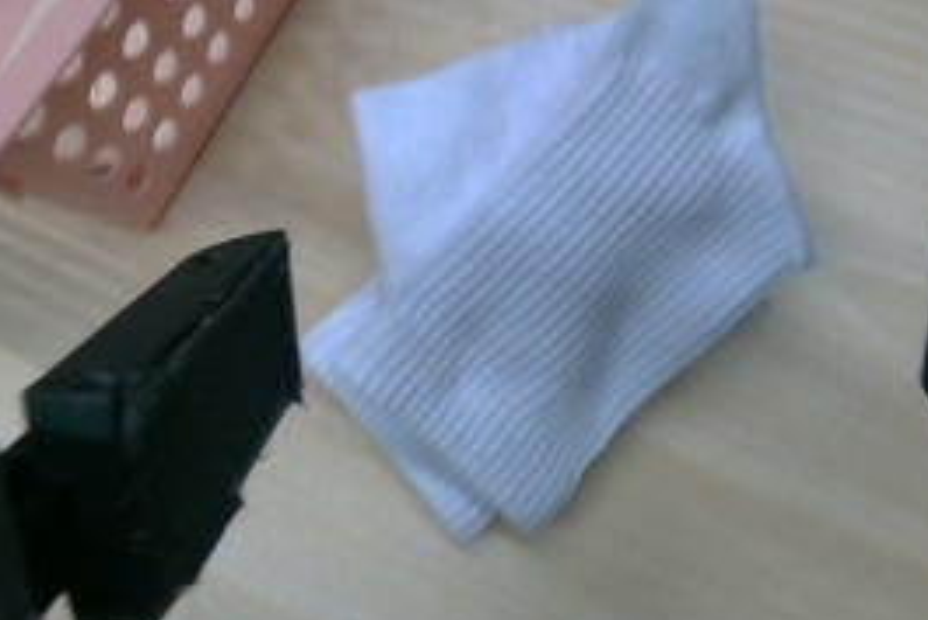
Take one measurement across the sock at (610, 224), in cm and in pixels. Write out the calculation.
Actual size ≈ 13.7 cm
Opposite edges: (318, 379), (771, 140)
Size in the image = √((771 - 318)² + (379 - 140)²) = 512 px
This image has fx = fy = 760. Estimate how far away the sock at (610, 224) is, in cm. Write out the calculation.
Depth = focal length · actual size / size in the image = 760 · 13.7 / 512 = 20.3 cm
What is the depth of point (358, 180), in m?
0.234
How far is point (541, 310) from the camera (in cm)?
20.5
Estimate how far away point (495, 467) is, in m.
0.202
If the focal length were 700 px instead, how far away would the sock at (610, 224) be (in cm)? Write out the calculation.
Depth = focal length · actual size / size in the image = 700 · 13.7 / 512 = 18.7 cm
